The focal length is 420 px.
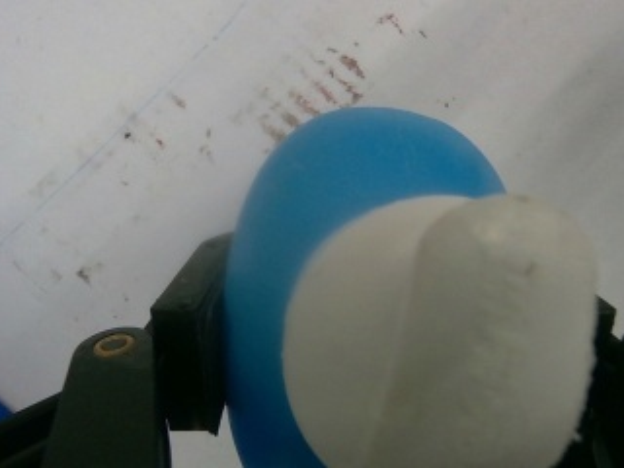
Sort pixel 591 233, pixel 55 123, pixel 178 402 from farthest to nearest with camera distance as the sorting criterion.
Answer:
pixel 591 233 > pixel 55 123 > pixel 178 402

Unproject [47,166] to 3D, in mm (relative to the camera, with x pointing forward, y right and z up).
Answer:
(220, -137, 35)

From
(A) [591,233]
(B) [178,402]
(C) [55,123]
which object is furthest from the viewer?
(A) [591,233]

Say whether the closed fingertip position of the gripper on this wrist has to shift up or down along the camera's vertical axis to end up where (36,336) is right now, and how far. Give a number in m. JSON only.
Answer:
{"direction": "down", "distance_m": 0.046}

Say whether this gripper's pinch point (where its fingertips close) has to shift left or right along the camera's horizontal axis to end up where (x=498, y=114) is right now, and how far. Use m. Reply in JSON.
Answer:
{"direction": "right", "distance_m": 0.093}

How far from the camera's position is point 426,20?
232 mm

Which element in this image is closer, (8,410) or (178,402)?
(178,402)

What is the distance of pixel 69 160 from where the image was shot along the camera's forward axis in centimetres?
22.1

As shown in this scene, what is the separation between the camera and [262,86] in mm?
227

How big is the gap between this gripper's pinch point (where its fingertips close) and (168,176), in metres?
0.146

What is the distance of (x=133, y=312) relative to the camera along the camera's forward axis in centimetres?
22.4

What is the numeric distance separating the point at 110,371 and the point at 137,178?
17.6cm

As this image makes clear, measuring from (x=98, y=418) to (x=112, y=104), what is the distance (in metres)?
0.203

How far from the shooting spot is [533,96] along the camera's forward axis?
0.777 feet

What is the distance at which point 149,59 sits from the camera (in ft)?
0.731

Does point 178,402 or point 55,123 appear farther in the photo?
point 55,123

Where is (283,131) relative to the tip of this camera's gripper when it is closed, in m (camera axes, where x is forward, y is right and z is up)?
(0.115, -0.027, 0.063)

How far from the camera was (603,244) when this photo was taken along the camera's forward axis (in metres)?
0.241

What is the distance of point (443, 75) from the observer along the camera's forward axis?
23.3cm

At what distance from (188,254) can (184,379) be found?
0.157 meters

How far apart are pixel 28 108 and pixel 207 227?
4.33 inches

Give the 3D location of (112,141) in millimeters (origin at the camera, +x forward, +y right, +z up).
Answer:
(222, -104, 48)

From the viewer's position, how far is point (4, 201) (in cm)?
21.9

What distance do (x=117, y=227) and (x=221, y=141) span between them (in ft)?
0.230

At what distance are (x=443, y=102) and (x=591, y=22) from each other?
0.328 feet

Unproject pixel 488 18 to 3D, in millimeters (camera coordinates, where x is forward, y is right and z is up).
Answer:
(235, 99, 121)

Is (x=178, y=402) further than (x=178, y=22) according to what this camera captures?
No
